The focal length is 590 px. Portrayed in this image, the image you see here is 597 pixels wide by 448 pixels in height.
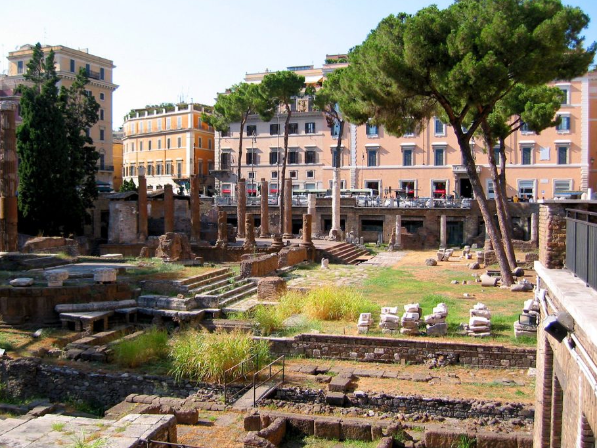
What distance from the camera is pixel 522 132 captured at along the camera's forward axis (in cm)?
4652

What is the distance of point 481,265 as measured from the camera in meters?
28.8

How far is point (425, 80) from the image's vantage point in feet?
74.1

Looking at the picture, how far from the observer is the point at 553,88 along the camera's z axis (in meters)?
33.0

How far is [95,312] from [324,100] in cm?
3402

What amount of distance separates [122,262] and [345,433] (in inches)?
709

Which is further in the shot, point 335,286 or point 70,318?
point 335,286

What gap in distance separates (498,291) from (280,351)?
9976 millimetres

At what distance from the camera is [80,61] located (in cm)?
5115

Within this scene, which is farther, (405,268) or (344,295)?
(405,268)

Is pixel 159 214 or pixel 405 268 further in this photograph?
pixel 159 214

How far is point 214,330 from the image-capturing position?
17472 millimetres

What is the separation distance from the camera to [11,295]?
17.7 meters

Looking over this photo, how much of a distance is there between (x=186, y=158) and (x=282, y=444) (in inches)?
2062

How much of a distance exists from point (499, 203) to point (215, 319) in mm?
13938

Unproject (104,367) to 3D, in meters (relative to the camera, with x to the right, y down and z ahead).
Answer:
(-4.56, 3.37, 13.85)

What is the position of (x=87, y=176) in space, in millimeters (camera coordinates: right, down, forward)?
(-15370, -3471, 42876)

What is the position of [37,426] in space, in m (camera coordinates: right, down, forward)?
(-3.91, 3.04, 8.83)

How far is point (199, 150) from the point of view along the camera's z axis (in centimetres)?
6125

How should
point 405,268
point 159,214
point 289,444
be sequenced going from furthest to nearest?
point 159,214, point 405,268, point 289,444

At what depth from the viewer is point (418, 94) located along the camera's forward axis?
76.6 feet

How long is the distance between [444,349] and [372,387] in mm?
2600

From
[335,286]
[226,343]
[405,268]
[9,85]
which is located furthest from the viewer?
[9,85]
